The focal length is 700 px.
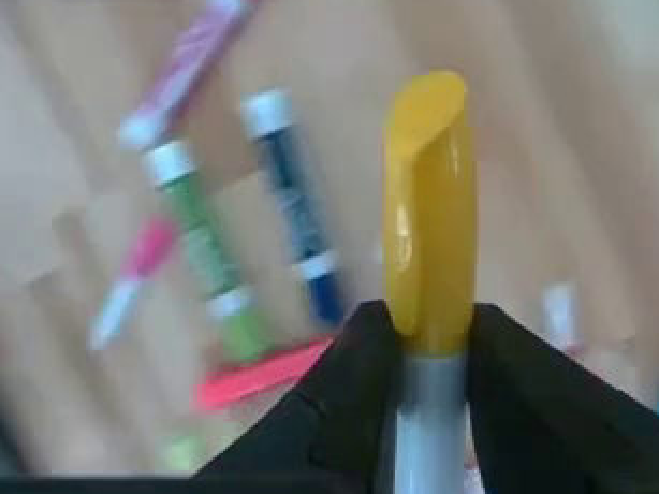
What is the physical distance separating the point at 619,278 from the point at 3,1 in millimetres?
349

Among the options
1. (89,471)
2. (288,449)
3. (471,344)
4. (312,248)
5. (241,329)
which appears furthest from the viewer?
(89,471)

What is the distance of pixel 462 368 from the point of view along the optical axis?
0.101 m

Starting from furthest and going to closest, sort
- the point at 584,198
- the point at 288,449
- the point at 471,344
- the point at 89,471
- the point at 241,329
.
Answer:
the point at 89,471
the point at 241,329
the point at 584,198
the point at 471,344
the point at 288,449

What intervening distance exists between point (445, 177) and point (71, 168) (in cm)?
34.0

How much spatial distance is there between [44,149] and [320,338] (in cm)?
18.6

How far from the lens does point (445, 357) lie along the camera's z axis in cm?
9.9

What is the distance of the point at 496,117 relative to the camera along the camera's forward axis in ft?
1.037

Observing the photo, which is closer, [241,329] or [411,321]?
[411,321]

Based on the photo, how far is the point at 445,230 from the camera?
91 millimetres

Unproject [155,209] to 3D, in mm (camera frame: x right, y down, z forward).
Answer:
(-93, -21, 379)

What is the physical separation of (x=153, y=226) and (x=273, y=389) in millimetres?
110

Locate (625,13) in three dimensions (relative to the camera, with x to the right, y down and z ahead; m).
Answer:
(0.129, -0.101, 0.290)

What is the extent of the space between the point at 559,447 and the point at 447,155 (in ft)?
0.124

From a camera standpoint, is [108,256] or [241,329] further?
[108,256]

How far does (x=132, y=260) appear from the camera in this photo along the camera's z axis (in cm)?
38.8

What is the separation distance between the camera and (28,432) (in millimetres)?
443

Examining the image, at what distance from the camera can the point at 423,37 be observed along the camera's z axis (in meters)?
0.317

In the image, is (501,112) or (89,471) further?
(89,471)

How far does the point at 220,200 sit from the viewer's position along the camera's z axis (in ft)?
1.204

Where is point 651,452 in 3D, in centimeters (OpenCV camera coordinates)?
(2.8, 1.8, 6.0)

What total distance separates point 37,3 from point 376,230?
0.715 feet

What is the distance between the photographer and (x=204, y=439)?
40.6 cm
